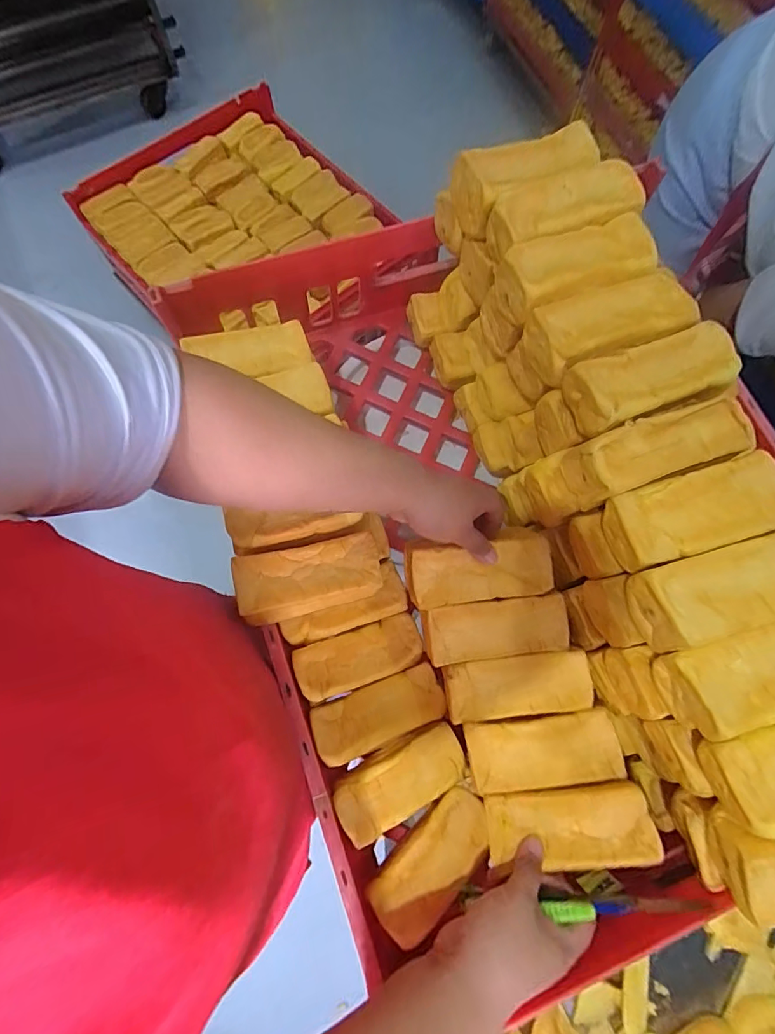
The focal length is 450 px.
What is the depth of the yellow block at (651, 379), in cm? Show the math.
Edges: (567, 406), (733, 345)
True size ≈ 15.4 cm
Size in the image = √((733 - 567)² + (406 - 345)²) = 177 px
Depth = focal length × true size / size in the image = 450 × 15.4 / 177 = 39.2 cm
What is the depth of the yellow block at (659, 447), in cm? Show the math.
Edges: (568, 487), (749, 420)
True size ≈ 16.7 cm
Size in the image = √((749 - 568)² + (487 - 420)²) = 193 px
Depth = focal length × true size / size in the image = 450 × 16.7 / 193 = 38.9 cm
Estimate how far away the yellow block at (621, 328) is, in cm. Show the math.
Edges: (526, 359), (683, 288)
True size ≈ 15.8 cm
Size in the image = √((683 - 526)² + (359 - 288)²) = 172 px
Depth = focal length × true size / size in the image = 450 × 15.8 / 172 = 41.3 cm
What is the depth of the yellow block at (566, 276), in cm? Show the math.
Edges: (497, 296), (647, 229)
True size ≈ 15.4 cm
Size in the image = √((647 - 497)² + (296 - 229)²) = 164 px
Depth = focal length × true size / size in the image = 450 × 15.4 / 164 = 42.3 cm
